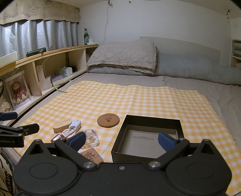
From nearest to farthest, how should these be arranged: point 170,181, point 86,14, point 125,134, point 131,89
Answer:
1. point 170,181
2. point 125,134
3. point 131,89
4. point 86,14

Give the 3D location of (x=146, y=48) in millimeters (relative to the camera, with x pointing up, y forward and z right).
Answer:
(563, 1022, 247)

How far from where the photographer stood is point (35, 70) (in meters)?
0.597

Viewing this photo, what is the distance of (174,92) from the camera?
715mm

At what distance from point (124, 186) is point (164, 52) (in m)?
1.452

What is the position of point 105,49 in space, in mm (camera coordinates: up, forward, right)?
(587, 1094, -188)

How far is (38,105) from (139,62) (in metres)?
0.915

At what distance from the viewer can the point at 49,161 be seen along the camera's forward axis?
0.050 meters

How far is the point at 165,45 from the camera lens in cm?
117.7

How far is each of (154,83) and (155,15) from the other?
0.963 meters

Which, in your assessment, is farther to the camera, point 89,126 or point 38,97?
point 38,97

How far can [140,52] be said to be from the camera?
1.006m

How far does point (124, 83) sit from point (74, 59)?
73.7 centimetres

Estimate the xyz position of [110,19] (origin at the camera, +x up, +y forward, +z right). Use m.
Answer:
(1.113, 1.158, -0.155)

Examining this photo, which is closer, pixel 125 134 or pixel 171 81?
pixel 125 134

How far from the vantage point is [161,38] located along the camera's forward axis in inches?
45.30

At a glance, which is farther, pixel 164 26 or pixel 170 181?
pixel 164 26

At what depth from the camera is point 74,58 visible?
116.2 cm

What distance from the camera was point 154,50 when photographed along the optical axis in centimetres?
105.5

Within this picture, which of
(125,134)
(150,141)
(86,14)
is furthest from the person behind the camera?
(86,14)

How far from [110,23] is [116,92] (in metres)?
1.071

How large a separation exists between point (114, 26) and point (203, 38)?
46.77 inches

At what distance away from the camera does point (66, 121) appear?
16.89 inches
